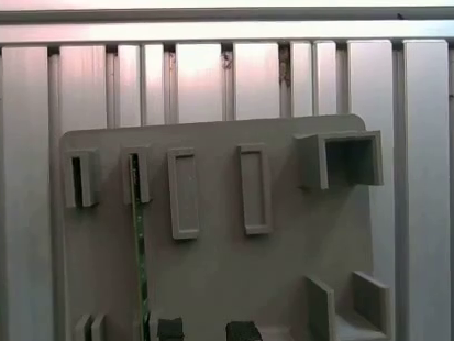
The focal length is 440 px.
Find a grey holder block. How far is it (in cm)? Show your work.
Position in the image: (358, 321)
Opposite edges: (308, 312), (389, 305)
Size in the image = √((389 − 308)² + (312 − 305)²) = 81 px
True size ≈ 5.0 cm
Distance = focal length × true size ÷ size in the image = 440 × 5.0 ÷ 81 = 27.2 cm
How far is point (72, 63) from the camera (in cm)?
29.8
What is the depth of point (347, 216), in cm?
29.4
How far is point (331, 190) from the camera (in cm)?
29.4
